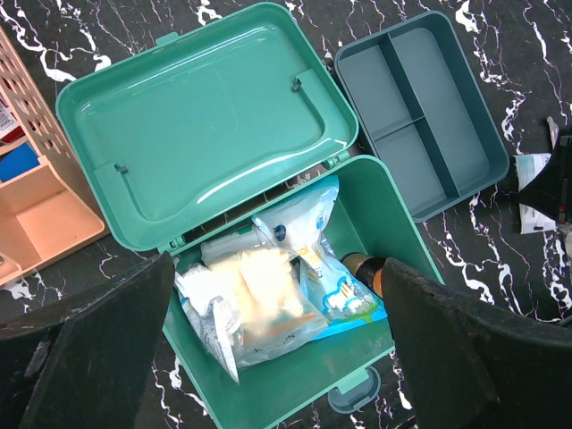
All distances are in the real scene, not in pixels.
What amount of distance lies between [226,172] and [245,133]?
0.130 feet

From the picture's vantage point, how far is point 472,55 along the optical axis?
0.44m

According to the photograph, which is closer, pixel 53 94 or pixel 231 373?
pixel 231 373

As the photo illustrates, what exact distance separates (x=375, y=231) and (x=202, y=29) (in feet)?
0.82

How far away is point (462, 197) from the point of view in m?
0.41

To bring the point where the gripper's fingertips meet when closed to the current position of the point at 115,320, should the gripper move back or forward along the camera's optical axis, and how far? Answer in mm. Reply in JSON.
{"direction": "back", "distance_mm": 51}

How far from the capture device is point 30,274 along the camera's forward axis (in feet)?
1.17

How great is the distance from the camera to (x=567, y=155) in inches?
13.39

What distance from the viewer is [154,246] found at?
0.845 ft

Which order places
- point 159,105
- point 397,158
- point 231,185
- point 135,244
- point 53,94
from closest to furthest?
point 135,244, point 231,185, point 159,105, point 53,94, point 397,158

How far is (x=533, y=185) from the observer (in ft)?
1.34

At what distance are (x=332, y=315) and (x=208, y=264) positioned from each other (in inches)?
4.99

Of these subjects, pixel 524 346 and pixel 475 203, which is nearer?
pixel 524 346

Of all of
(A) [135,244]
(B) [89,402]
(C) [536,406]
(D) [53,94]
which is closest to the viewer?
(C) [536,406]

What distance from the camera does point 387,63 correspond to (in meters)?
0.42

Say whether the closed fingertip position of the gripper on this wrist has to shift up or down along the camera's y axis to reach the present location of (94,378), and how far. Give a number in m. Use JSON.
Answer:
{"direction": "down", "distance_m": 0.022}

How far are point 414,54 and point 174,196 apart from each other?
0.34m

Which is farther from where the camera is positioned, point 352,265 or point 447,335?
point 352,265

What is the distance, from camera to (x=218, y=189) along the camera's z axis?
0.28m

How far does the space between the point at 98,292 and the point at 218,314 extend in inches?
7.96

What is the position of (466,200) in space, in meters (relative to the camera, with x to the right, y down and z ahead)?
(0.236, -0.020, 0.437)

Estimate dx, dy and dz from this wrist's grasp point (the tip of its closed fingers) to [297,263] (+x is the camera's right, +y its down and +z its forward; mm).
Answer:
(19, 27, 202)

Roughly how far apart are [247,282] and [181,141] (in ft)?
0.45

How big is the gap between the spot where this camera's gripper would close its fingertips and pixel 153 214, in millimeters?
165

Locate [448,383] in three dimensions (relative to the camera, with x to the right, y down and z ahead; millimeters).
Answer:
(43, 42, 88)

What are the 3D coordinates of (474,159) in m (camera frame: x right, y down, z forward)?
(0.245, -0.072, 0.438)

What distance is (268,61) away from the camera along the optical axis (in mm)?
321
